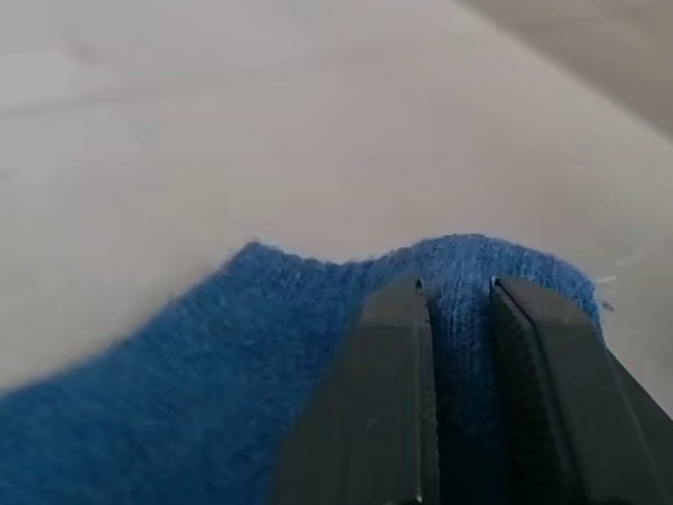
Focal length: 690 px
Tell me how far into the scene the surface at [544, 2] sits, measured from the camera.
Looks like 12.9in.
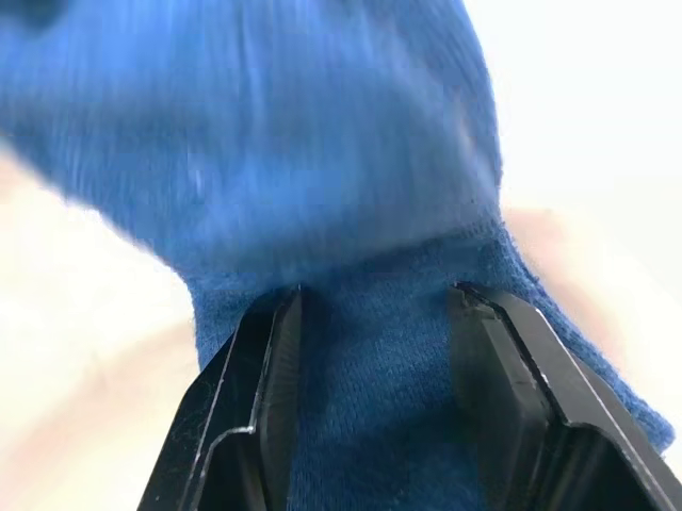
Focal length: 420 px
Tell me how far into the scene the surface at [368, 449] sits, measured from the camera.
Looks like 3.5in.
